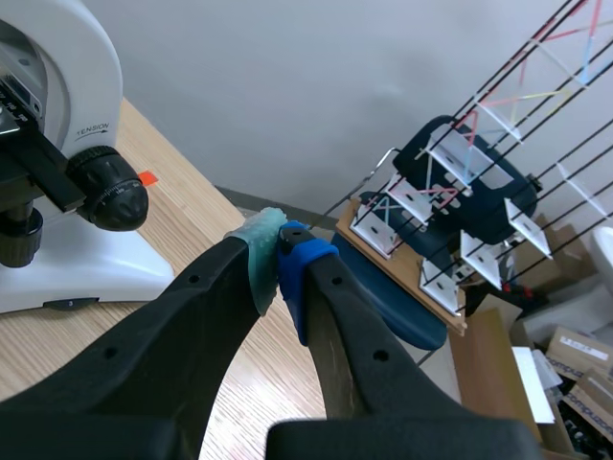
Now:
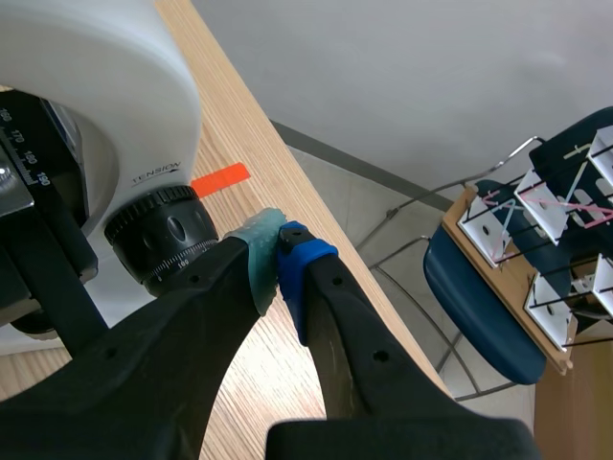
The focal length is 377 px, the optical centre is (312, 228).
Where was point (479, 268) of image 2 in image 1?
[376, 262]
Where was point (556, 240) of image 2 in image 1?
[426, 221]
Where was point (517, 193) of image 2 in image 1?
[387, 190]
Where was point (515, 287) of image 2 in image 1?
[409, 272]
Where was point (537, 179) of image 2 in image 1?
[399, 177]
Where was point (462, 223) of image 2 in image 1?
[353, 227]
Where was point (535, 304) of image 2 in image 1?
[427, 281]
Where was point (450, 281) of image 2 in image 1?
[354, 275]
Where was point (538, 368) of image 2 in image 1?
[442, 334]
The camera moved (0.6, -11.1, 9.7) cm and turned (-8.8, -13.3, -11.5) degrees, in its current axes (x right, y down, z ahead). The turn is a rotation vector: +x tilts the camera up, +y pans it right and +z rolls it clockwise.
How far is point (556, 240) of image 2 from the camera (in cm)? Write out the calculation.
Match in image 1: (426, 221)
Lens distortion: small
With the camera's turn undone = (426, 221) rotated by (8.8, 13.3, 11.5) degrees = (537, 194)
Parallax in y = 194 - 240 = -46 px
Pixels from centre = 194 - 228 = -34 px
Depth = (focal length * move down - pixels from centre * move ahead) / parallax = (377 * (-11.1) - (-34) * 9.7) / (-46) = (-4184.7 - (-329.8)) / (-46) = -3854.9 / (-46) = 83.8 cm
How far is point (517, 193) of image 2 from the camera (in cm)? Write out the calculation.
Match in image 1: (387, 190)
Lens distortion: small
With the camera's turn undone = (387, 190) rotated by (8.8, 13.3, 11.5) degrees = (500, 152)
Parallax in y = 152 - 193 = -41 px
Pixels from centre = 152 - 228 = -76 px
Depth = (focal length * move down - pixels from centre * move ahead) / parallax = (377 * (-11.1) - (-76) * 9.7) / (-41) = (-4184.7 - (-737.2)) / (-41) = -3447.5 / (-41) = 84.1 cm
